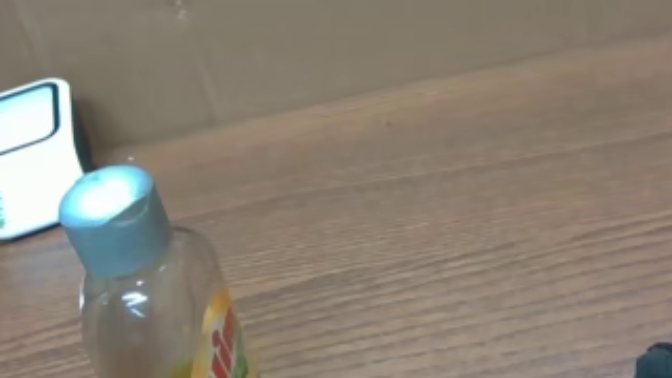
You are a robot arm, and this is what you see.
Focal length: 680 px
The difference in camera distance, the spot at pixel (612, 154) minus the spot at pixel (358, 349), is 9.6 centimeters.
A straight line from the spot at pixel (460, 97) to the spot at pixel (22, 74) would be 41.3 centimeters long.
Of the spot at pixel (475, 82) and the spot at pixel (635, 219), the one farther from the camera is the spot at pixel (475, 82).
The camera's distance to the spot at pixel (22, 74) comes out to 63.5 centimeters.
